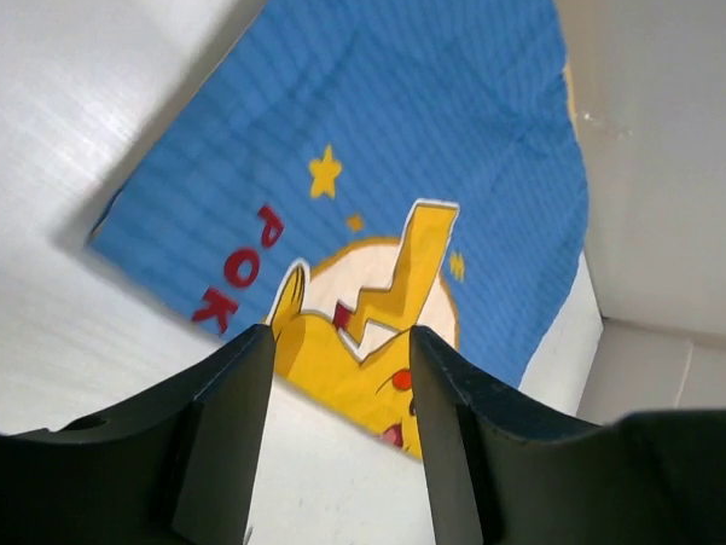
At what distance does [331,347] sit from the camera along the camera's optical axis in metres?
0.284

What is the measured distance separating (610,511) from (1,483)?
0.175ft

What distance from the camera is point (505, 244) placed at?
17.85 inches

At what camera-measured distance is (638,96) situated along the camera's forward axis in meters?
0.478

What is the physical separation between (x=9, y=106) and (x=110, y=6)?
0.050 metres

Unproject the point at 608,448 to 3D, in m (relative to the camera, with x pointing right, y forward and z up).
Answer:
(0.021, 0.039, -0.015)

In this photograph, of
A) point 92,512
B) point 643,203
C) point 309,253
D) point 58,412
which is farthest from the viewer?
point 643,203

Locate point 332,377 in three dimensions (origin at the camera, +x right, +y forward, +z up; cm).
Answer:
(-1.9, 28.9, -6.5)

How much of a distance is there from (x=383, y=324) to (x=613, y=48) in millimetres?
351

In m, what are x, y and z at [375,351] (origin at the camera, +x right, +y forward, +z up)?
(0.008, 0.323, -0.054)

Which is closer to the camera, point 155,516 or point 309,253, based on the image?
point 155,516

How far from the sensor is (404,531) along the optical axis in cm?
41.1

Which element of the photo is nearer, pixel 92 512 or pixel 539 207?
pixel 92 512

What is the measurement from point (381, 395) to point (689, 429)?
312 millimetres

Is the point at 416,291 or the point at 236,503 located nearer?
the point at 236,503

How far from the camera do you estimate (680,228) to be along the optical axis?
0.626 metres

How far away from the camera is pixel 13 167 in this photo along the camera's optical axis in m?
0.152

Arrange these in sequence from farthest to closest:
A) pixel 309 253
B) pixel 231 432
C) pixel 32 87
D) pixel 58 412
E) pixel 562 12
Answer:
pixel 562 12, pixel 309 253, pixel 58 412, pixel 32 87, pixel 231 432

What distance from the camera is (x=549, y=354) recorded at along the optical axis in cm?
65.5

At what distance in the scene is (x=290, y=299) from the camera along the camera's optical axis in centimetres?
25.2

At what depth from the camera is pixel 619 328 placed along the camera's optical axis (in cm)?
96.2

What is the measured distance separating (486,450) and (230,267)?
17.2 cm

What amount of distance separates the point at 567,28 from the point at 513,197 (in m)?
0.166
